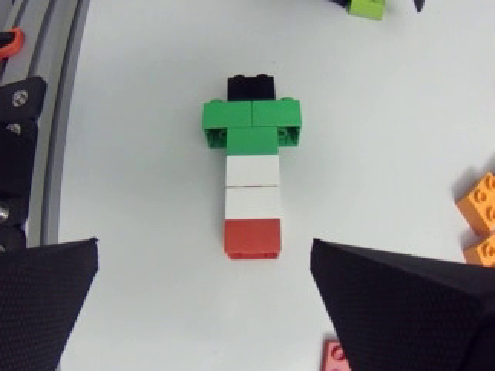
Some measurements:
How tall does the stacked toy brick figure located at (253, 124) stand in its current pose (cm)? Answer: Its top is 3.2 cm up.
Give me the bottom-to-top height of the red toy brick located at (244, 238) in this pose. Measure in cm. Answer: It stands 3.2 cm high.
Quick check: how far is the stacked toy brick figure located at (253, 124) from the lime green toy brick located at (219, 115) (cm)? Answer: I'd say 2.3 cm.
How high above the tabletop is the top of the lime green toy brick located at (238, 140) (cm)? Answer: It reaches 3.2 cm.
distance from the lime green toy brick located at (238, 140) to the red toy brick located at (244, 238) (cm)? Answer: The distance is about 6.0 cm.
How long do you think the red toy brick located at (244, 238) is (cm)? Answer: Approximately 3.1 cm.
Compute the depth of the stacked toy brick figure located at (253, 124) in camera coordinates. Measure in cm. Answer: 21.5 cm from the camera.
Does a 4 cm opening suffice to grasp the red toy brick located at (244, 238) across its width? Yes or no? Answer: yes
